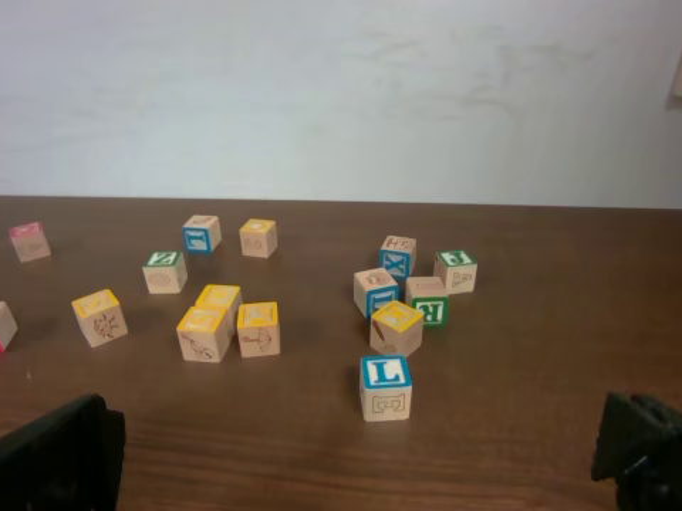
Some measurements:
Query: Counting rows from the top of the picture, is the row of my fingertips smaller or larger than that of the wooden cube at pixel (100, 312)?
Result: The row number is larger for the fingertips.
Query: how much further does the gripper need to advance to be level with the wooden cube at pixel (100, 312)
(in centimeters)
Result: 24.6 cm or so.
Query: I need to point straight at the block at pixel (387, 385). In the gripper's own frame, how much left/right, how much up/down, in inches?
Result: Go 1.2 in right and 5.0 in down.
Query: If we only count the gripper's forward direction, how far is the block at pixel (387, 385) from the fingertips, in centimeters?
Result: Roughly 16.2 cm.
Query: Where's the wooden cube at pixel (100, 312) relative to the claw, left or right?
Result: My answer: left.
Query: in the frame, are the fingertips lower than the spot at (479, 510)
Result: No.
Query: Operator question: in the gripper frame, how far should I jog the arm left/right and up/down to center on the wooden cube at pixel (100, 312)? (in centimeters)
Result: It's 19.4 cm left and 12.7 cm down.
